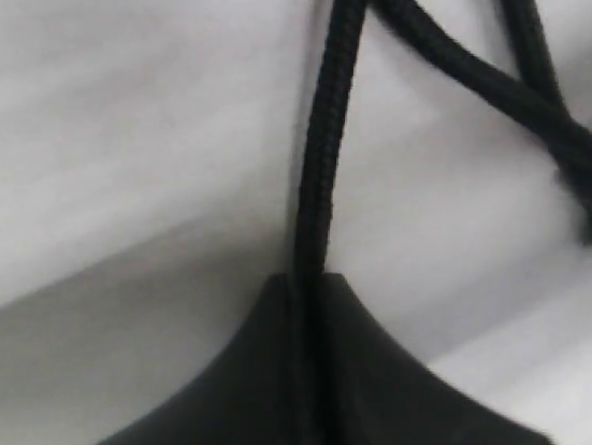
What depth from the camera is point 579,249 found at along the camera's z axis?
0.14 m

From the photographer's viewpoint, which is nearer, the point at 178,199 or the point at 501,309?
the point at 178,199

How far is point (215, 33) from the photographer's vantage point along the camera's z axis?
9.2 centimetres

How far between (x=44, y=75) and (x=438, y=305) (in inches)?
3.92

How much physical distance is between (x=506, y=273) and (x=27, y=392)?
0.11 meters

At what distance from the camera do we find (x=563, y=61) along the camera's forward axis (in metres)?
0.12

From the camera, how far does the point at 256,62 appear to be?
0.10 meters

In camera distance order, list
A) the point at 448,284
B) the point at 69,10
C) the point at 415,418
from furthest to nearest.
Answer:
the point at 448,284, the point at 69,10, the point at 415,418

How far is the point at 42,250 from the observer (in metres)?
0.10

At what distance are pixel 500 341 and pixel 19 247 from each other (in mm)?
118

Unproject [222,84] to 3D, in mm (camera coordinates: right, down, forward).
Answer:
(-13, -25, 96)

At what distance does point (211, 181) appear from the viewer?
0.336ft

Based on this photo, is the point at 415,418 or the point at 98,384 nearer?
the point at 415,418

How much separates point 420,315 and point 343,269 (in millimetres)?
26

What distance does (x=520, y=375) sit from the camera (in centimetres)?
15.1

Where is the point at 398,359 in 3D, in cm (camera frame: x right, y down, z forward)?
(1.5, 2.1, 8.1)

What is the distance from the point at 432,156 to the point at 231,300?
54 mm

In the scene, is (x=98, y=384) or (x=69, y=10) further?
(x=98, y=384)

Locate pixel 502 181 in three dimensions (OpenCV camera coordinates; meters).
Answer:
(0.049, -0.010, 0.125)

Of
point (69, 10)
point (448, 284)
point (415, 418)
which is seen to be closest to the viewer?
point (415, 418)

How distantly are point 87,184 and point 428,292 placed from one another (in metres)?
0.08

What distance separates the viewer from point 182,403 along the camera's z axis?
0.07 m

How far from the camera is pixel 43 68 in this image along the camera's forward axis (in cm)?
8.7
